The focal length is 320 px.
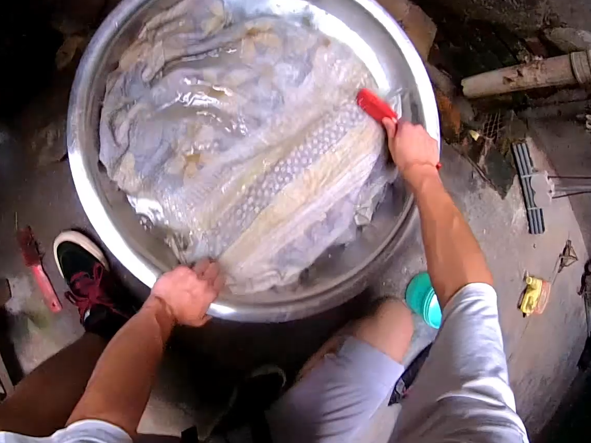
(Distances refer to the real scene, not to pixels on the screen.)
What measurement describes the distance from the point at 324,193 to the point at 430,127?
25.5 centimetres

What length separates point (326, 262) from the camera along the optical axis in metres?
0.64

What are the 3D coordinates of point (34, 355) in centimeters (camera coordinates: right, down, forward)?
(-62.9, 34.5, 53.6)

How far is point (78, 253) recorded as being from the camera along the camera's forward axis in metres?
0.52

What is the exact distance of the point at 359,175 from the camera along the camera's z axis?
602 millimetres

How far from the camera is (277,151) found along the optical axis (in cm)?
58.3

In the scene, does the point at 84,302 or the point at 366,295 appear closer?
the point at 84,302

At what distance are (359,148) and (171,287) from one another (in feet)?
1.40

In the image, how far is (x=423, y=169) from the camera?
0.47 metres

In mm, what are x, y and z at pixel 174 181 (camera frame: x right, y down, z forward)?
(-206, -71, 514)

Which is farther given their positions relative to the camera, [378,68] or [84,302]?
[378,68]

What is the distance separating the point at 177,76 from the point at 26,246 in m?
0.50

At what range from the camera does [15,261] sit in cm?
49.8

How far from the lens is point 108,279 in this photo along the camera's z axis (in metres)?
0.56

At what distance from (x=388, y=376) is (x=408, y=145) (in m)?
0.41

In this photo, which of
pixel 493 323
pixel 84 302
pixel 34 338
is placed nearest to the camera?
pixel 493 323

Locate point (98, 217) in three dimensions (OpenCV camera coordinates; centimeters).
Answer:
(-29.1, -0.5, 40.5)

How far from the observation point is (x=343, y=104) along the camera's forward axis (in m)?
0.59

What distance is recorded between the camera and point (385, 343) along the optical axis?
1.802 feet

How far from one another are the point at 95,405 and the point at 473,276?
0.44m

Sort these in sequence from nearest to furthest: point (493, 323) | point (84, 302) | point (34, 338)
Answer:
point (493, 323) < point (84, 302) < point (34, 338)

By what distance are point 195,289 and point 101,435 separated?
0.885 ft
